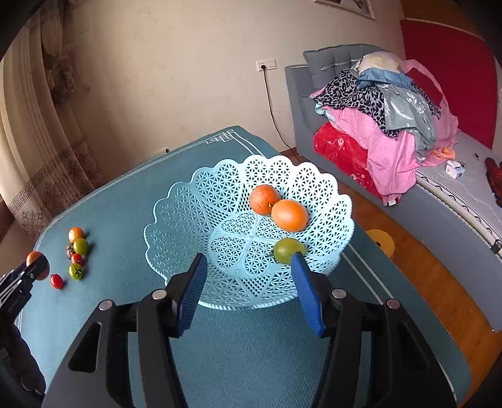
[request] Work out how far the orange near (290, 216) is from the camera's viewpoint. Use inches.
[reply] 8.2 inches
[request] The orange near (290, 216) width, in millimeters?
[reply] 42 millimeters
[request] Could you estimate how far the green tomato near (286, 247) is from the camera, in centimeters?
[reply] 18.2 centimeters
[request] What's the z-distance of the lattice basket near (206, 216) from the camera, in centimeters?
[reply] 25.4 centimeters
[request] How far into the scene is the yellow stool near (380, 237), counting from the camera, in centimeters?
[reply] 78.1 centimeters
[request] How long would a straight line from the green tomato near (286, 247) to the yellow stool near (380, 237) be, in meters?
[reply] 0.861 meters
